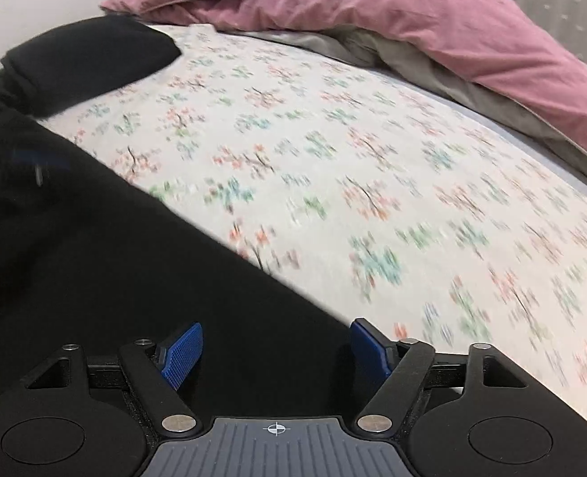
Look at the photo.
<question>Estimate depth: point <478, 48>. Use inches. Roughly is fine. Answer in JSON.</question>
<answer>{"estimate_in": 17}</answer>
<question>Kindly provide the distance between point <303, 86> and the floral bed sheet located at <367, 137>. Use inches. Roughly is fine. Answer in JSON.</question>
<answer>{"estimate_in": 6}</answer>
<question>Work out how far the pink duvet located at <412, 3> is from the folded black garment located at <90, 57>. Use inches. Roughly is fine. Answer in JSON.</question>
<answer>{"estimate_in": 21}</answer>
